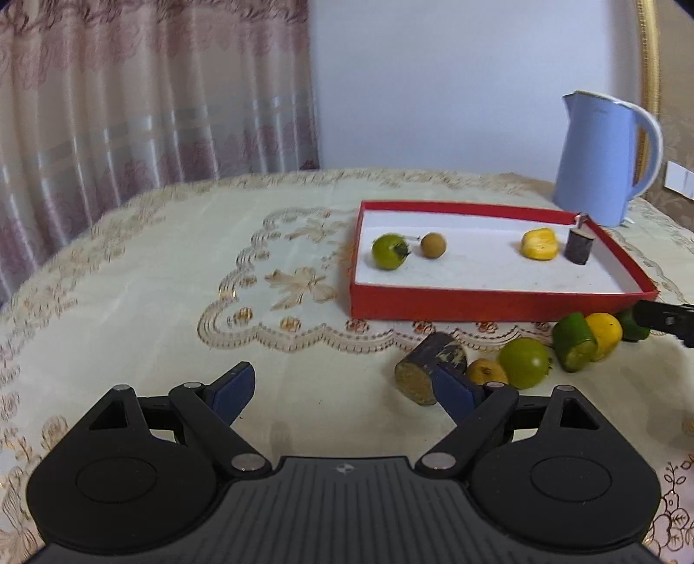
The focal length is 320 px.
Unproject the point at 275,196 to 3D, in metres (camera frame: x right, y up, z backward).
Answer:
(-0.115, 0.153, -0.516)

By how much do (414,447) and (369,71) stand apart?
4.215 ft

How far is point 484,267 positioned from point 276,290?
209 mm

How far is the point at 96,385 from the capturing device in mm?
192

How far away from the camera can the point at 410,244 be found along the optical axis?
0.350 metres

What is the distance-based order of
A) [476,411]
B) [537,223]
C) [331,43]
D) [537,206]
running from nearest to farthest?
[476,411], [537,223], [537,206], [331,43]

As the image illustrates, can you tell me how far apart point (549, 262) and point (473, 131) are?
945mm

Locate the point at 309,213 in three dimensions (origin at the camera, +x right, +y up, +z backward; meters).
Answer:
(-0.049, 0.105, -0.446)

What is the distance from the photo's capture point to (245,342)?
23.8 centimetres

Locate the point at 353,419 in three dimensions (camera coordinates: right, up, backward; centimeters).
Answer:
(0.5, -7.7, -18.0)

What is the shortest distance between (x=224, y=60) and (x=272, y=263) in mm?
876

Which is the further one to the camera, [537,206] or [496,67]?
[496,67]

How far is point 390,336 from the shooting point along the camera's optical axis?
0.240 metres

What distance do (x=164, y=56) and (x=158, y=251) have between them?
29.33 inches

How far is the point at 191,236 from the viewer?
404 millimetres

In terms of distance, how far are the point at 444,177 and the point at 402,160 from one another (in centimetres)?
68.2

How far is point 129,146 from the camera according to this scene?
0.676 metres

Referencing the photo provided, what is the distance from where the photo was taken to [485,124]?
1007 mm

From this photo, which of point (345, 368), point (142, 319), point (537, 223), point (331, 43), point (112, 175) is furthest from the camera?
point (331, 43)

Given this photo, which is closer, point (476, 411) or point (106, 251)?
point (476, 411)

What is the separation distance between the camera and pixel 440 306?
0.239m

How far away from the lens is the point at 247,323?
256 millimetres

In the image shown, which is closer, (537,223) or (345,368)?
(345,368)
